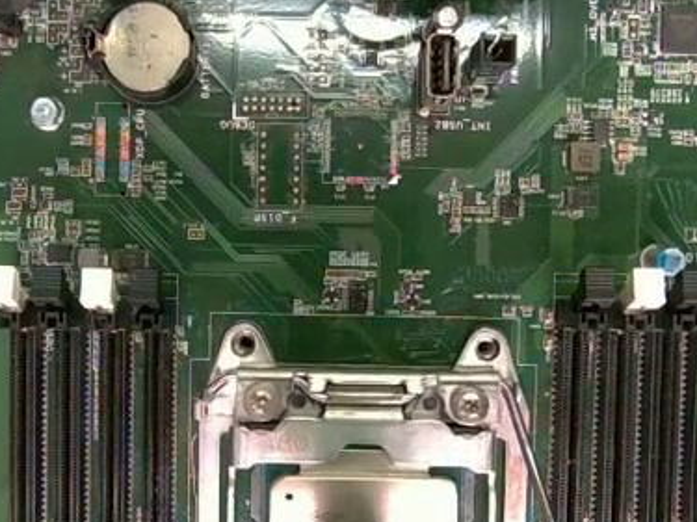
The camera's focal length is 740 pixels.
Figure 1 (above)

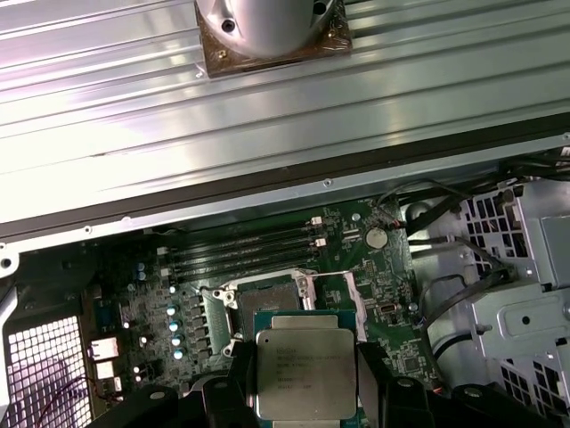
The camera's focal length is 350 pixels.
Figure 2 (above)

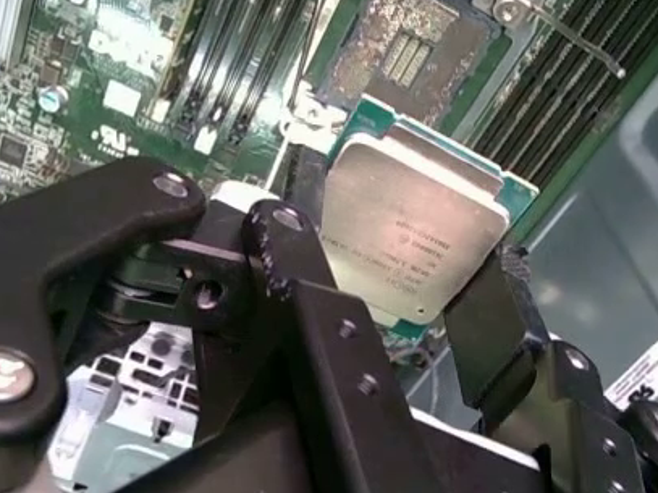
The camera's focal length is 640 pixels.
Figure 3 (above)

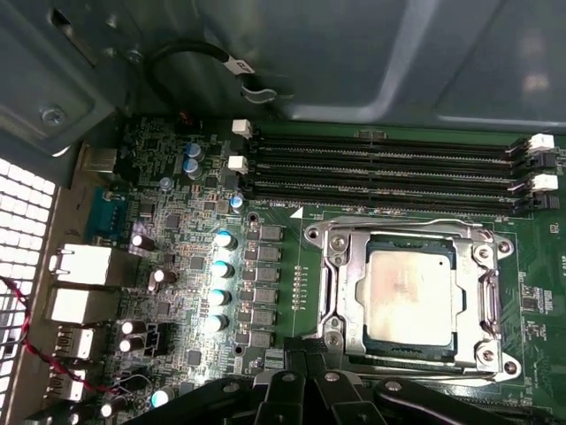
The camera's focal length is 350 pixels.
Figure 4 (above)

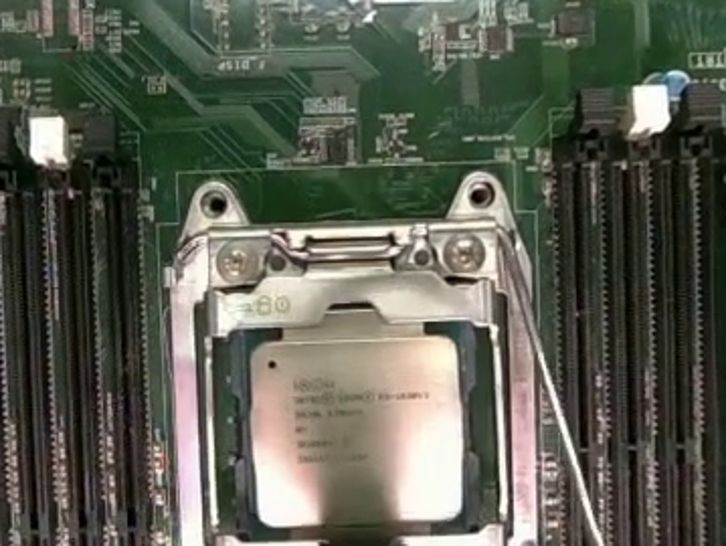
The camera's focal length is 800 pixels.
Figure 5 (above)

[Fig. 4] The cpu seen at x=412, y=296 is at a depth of 0.162 meters.
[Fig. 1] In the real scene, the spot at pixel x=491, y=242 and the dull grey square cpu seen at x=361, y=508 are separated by 0.067 meters, point to point.
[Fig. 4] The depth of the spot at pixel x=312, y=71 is 0.160 meters.
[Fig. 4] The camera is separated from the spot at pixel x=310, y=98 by 0.182 meters.
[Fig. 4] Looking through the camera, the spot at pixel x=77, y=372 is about 0.157 meters away.
